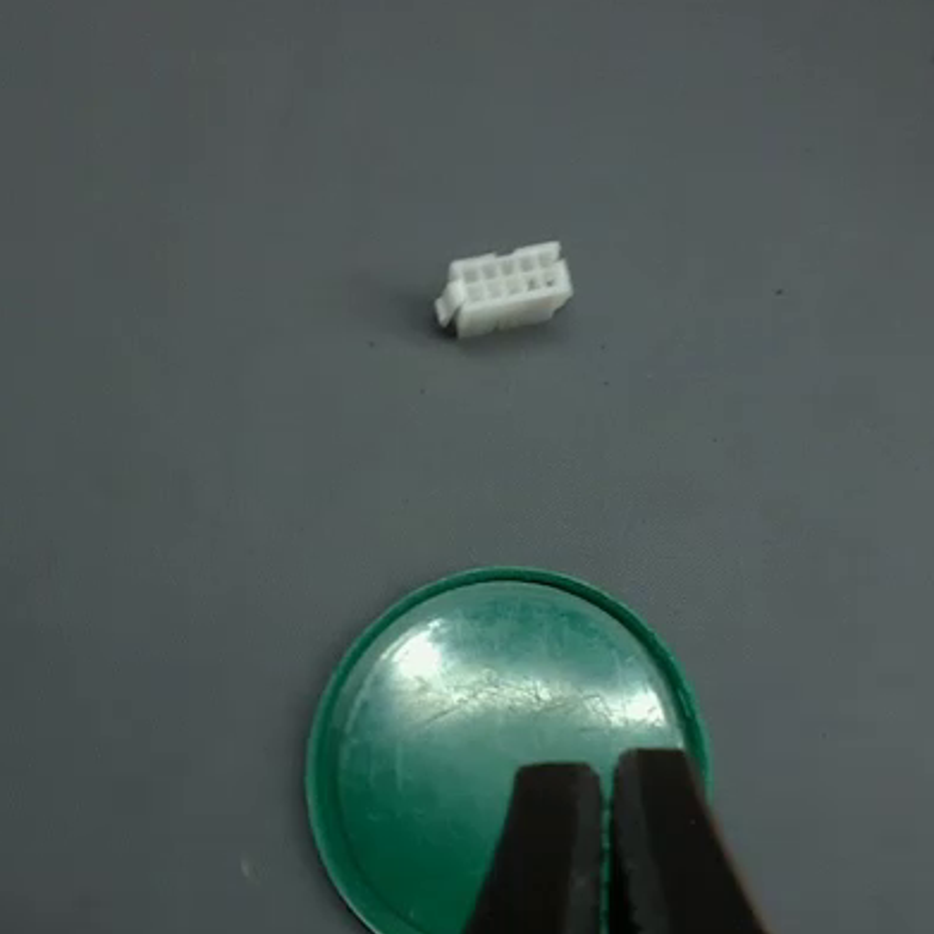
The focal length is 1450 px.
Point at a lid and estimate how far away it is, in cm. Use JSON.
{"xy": [464, 722], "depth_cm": 31.1}
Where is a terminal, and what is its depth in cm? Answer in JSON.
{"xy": [505, 292], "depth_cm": 31.2}
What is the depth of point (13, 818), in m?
0.299
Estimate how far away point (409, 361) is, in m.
0.329
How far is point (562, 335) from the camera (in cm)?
33.5
